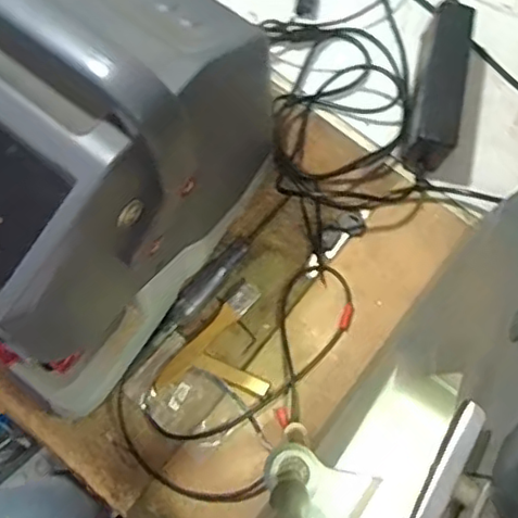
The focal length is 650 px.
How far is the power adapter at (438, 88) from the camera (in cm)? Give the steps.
Opposite edges: (456, 2), (424, 176)
True span parallel to the image plane ≈ 18.9 cm
Apparent span = √((456 − 424)² + (176 − 2)²) = 177 px
Distance from the camera = focal length × true span ÷ apparent span = 650 × 18.9 ÷ 177 = 69.4 cm
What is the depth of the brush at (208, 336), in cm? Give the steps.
Opposite edges: (151, 385), (270, 385)
True span parallel to the image plane ≈ 11.4 cm
Apparent span = 270 − 151 = 119 px
Distance from the camera = focal length × true span ÷ apparent span = 650 × 11.4 ÷ 119 = 62.3 cm
